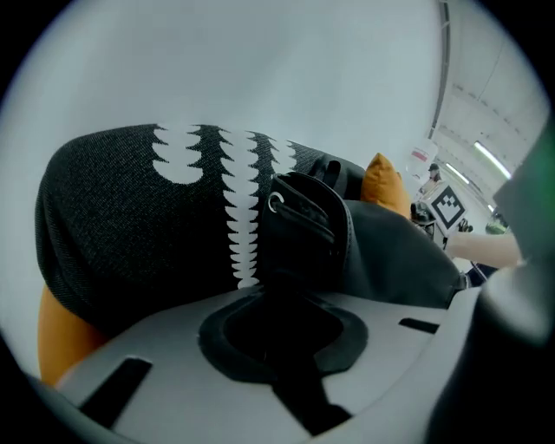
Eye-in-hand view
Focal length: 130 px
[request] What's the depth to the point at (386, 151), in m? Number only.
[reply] 0.59
